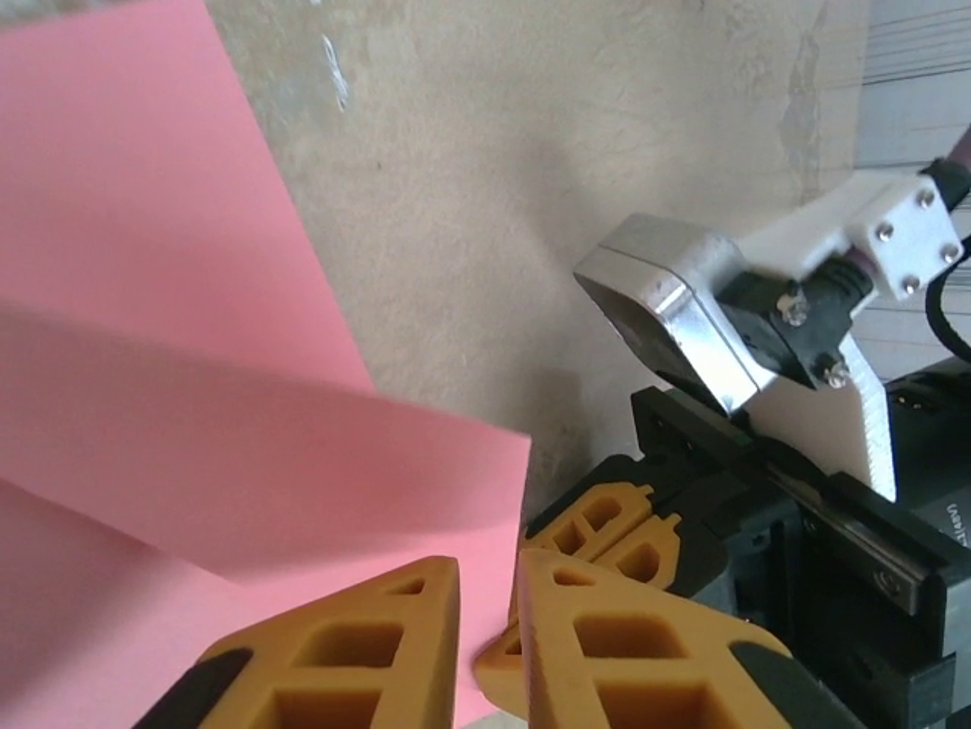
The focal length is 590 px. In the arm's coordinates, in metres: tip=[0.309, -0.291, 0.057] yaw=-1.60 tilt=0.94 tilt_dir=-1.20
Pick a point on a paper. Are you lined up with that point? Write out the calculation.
Paper: pixel (197, 418)
Spot straight below the gripper: (327, 513)
Error right in the image ~ -0.025 m
Error up in the image ~ 0.024 m
Image right, in the arm's axes = (cos(yaw), sin(yaw)) = (cos(-1.60), sin(-1.60)) = (-0.029, -1.000)
Image up, in the arm's axes = (-sin(yaw), cos(yaw)) = (1.000, -0.029)
Move = error right * image right + error up * image up = -0.025 * (-0.029, -1.000) + 0.024 * (1.000, -0.029) = (0.025, 0.024) m
New position = tip + move = (0.309, -0.291) + (0.025, 0.024) = (0.334, -0.267) m
Length of the move = sqrt(0.025**2 + 0.024**2) = 0.035 m
Lined up (within 0.02 m)? 0.035 >= 0.02, so no
